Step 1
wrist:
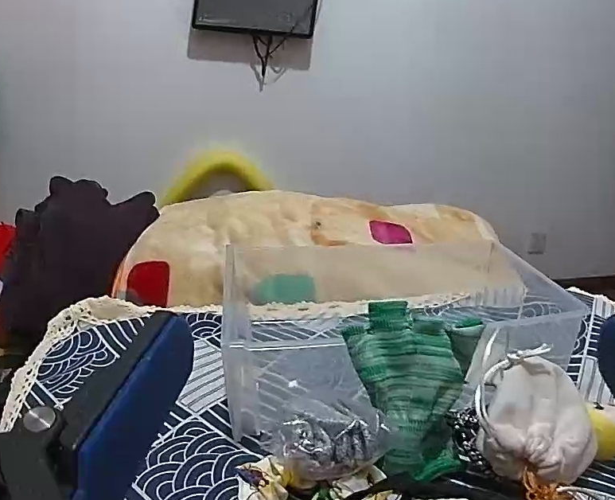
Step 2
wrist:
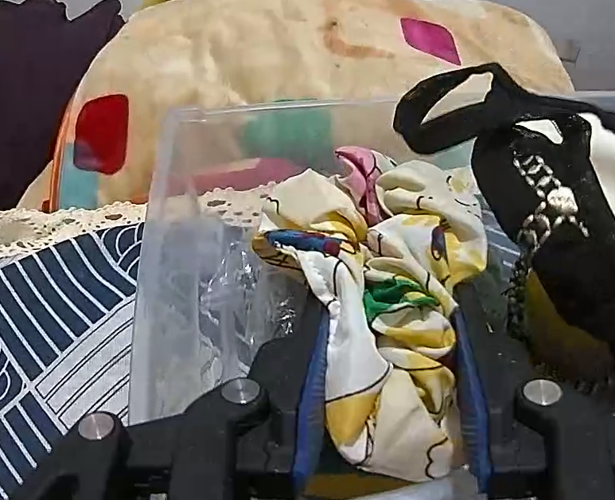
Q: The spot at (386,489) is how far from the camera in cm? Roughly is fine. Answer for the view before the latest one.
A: 21 cm.
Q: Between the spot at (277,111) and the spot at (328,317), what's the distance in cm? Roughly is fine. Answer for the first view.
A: 126 cm.
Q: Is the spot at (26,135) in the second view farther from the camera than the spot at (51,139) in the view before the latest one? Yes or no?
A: No.
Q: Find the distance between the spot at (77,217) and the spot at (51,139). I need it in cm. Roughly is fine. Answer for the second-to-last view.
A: 94 cm.
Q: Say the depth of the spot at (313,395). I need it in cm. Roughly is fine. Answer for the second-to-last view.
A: 30 cm.
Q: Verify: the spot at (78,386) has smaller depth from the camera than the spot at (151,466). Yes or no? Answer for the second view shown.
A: No.
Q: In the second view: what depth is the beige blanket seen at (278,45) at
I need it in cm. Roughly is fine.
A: 56 cm.
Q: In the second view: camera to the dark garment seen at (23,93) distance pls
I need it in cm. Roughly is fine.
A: 52 cm.
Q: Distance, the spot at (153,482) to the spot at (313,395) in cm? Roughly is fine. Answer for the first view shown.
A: 12 cm.
